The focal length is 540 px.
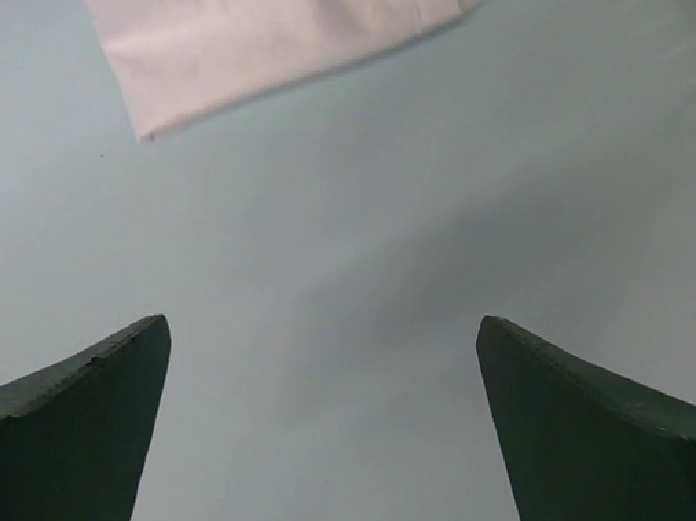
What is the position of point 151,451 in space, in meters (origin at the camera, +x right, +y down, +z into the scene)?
(-0.108, 0.106, 0.291)

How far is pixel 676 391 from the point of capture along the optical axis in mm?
272

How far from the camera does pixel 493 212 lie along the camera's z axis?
0.284 m

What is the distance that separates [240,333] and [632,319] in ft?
0.666

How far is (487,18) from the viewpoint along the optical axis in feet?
0.950

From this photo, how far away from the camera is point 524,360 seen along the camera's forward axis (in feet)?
0.386

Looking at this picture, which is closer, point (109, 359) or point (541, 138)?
point (109, 359)

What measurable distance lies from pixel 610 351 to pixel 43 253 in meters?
0.314

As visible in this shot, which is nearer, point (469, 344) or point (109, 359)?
point (109, 359)

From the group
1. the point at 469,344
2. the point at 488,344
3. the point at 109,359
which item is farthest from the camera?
the point at 469,344

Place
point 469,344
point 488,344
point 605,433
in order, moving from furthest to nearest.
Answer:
point 469,344 > point 488,344 > point 605,433

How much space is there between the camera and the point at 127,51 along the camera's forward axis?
305 mm

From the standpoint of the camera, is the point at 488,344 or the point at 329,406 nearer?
the point at 488,344

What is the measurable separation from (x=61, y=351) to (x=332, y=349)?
15.5cm

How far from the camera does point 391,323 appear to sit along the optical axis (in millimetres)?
285

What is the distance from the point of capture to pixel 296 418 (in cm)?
28.5

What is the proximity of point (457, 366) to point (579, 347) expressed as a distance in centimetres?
6.2

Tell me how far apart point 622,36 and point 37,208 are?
1.098 feet

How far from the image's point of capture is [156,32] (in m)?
0.304

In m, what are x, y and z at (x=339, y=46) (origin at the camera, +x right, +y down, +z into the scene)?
(-0.005, -0.117, 0.295)

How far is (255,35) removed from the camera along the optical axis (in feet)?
0.981

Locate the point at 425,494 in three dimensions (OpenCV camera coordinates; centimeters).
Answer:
(4.0, 12.1, 27.8)

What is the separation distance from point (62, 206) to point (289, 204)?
13.3 centimetres
